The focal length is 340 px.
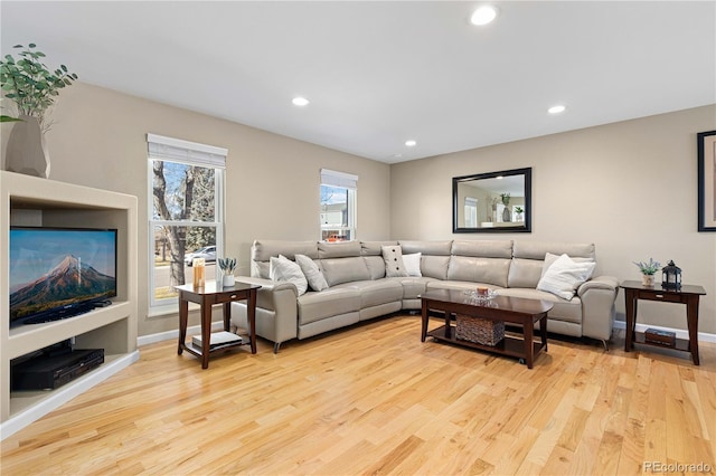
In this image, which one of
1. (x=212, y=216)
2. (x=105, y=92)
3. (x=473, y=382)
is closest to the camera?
(x=473, y=382)

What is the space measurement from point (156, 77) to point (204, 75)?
421 millimetres

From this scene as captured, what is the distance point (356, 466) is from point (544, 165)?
4.29 m

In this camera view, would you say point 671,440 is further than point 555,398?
No

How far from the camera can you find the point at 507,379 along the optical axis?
2562 mm

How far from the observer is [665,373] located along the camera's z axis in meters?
2.64

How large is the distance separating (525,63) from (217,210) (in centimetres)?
332

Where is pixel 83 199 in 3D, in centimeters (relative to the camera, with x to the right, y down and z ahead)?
(-194, -27, 240)

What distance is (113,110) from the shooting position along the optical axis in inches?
121

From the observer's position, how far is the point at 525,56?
2.47 meters

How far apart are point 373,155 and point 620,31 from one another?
371 cm

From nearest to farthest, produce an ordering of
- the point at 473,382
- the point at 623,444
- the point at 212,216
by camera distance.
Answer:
1. the point at 623,444
2. the point at 473,382
3. the point at 212,216

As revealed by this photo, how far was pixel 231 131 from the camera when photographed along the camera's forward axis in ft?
12.9

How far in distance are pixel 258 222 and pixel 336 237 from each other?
145cm

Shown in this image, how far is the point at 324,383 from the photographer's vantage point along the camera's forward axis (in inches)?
97.7

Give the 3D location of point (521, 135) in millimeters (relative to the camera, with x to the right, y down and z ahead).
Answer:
(2147, -1341, 4453)

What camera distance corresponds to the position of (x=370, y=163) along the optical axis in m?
5.84

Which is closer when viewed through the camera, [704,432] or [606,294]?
[704,432]

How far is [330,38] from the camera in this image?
2.24 m

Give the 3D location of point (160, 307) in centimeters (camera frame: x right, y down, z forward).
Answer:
(-203, 72, 349)

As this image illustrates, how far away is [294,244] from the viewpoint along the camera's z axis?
162 inches

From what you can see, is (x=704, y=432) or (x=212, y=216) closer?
(x=704, y=432)

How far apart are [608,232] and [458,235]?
6.25 feet
